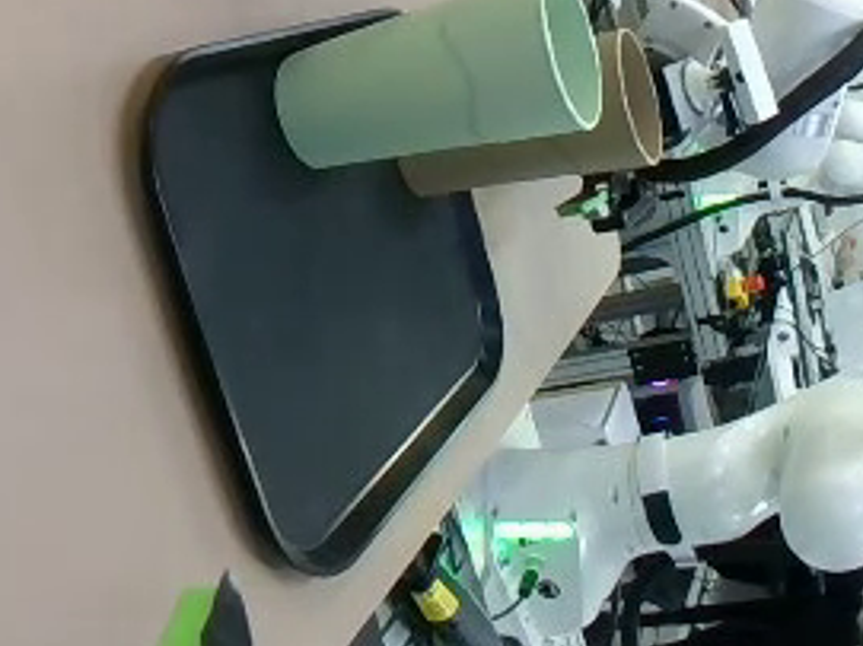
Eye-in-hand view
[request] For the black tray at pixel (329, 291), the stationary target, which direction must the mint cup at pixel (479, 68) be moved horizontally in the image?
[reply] Left.
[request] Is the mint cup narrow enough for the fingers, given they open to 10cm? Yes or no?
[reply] Yes.
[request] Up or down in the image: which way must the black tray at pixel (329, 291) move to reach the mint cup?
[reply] Up.
